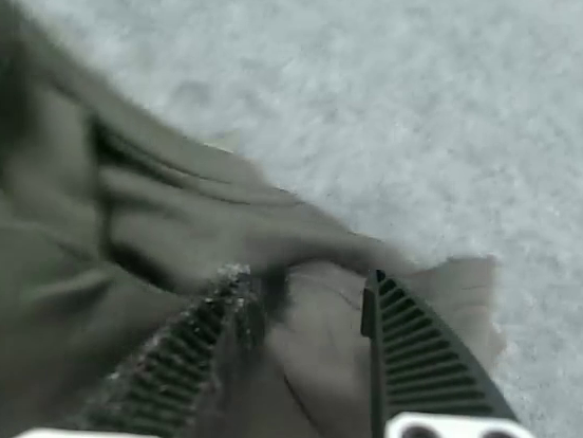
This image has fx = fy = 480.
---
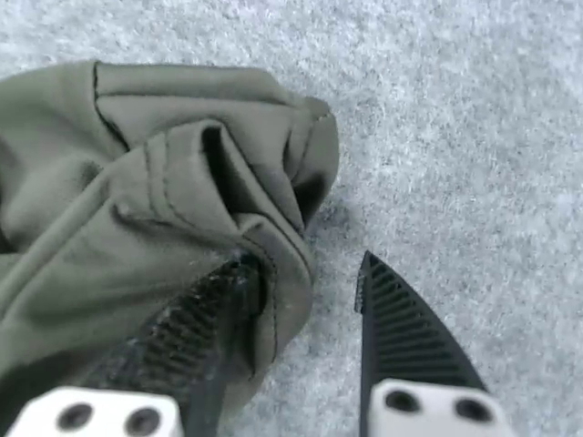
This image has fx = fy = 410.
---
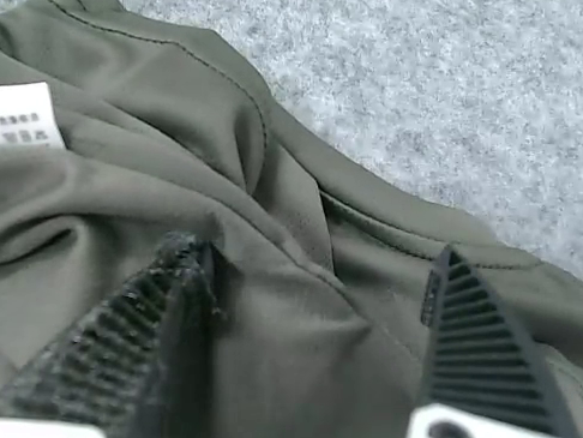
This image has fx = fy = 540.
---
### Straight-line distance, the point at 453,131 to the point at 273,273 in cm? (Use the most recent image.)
Estimated: 8.9 cm.

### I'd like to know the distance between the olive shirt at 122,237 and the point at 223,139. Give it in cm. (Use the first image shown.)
Approximately 5.8 cm.

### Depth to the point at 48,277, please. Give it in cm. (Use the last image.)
That's 13.4 cm.

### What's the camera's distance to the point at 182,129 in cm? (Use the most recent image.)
Roughly 14.0 cm.

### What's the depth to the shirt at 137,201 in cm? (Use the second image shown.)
It's roughly 12.8 cm from the lens.

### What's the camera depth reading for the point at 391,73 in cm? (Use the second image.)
Roughly 15.9 cm from the viewpoint.

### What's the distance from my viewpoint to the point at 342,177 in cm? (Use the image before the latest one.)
It's 15.6 cm away.

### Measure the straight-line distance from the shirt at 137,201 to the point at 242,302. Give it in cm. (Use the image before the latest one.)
Roughly 4.5 cm.

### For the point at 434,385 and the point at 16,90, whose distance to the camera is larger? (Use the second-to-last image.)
Looks like the point at 16,90.

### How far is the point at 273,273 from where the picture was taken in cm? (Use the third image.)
It's 13.7 cm away.

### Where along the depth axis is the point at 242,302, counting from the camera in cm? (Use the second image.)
I'd estimate 12.2 cm.

